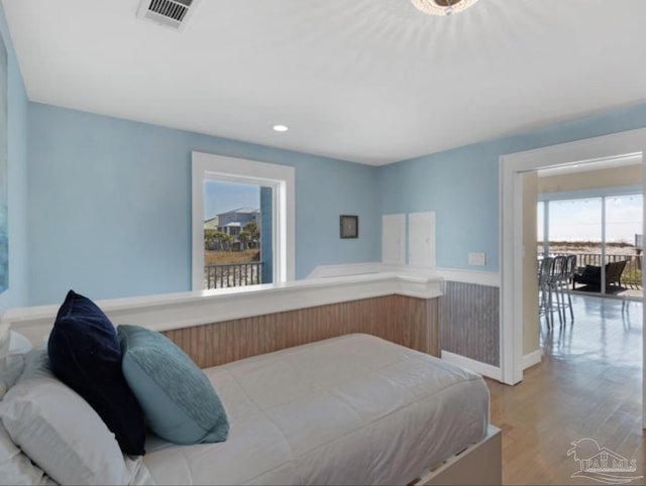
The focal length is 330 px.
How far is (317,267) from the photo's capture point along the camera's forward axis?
149 inches

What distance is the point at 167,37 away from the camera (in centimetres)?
154

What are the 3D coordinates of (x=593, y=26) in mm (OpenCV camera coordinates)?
(1201, -963, 1452)

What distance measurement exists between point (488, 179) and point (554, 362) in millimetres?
2128

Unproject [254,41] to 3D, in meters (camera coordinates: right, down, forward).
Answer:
(-0.33, -0.98, 1.58)

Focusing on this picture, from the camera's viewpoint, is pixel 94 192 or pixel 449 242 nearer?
pixel 94 192

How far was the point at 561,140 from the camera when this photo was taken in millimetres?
2713

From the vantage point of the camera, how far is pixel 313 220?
376 cm

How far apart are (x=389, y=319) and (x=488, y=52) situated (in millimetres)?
1754

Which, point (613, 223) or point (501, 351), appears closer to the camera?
point (501, 351)

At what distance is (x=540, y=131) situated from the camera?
2834 millimetres

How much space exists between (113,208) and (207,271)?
0.94 m

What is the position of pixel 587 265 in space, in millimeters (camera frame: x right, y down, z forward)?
(5730, 491, 7059)

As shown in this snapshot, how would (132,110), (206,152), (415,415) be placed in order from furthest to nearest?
(206,152), (132,110), (415,415)

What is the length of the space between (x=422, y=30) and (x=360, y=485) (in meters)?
1.82

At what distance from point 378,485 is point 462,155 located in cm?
317

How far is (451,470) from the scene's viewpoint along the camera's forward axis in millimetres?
1272

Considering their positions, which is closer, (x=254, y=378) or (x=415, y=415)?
(x=415, y=415)

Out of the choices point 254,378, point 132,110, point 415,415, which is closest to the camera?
point 415,415

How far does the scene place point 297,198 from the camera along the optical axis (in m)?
3.61

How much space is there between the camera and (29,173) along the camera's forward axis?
2.20 m

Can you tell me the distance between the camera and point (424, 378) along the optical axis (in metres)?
1.42

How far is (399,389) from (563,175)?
7.41 metres
